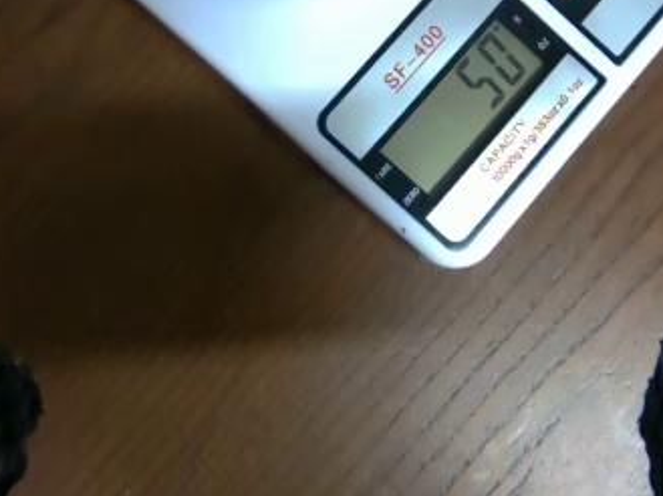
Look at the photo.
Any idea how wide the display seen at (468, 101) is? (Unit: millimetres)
19 mm
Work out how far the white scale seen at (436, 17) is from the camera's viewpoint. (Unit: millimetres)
182 mm
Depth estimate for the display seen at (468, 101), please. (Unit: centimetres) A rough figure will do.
18 cm
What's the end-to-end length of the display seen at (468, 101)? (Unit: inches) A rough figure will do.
2 in
